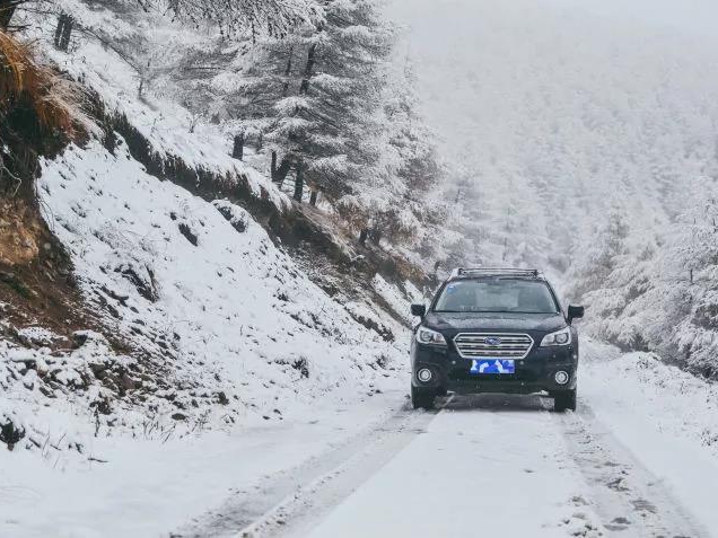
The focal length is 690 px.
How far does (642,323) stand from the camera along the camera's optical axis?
3351 cm

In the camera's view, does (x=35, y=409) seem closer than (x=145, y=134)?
Yes

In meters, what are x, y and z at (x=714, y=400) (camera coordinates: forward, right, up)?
(12.50, 6.38, -2.38)

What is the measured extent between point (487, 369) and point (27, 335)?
5.23 m

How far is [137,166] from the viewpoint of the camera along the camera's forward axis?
38.1 ft

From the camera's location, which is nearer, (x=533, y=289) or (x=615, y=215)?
(x=533, y=289)

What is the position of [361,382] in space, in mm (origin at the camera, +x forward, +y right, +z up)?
(11940, 48, -1975)

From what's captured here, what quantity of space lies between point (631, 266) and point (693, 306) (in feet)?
54.2

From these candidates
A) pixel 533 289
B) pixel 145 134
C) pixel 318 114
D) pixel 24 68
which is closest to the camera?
pixel 24 68

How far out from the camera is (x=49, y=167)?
8997 mm

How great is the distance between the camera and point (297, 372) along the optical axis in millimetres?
10330

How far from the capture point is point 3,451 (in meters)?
4.65

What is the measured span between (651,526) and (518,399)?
6.03 meters

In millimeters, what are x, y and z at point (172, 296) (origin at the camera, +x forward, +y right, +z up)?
(9459, -2576, -374)

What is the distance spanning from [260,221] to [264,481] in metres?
11.5

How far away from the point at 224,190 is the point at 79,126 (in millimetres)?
5526

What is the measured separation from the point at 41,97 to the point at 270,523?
5020 millimetres

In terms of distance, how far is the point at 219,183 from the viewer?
14.8m

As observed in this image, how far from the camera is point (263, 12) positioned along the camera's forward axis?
8552 mm

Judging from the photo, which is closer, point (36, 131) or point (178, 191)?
point (36, 131)

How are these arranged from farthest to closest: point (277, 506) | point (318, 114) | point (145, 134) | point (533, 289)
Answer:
point (318, 114) → point (145, 134) → point (533, 289) → point (277, 506)

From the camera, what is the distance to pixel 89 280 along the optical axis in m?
7.99

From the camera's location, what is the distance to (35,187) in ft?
25.2
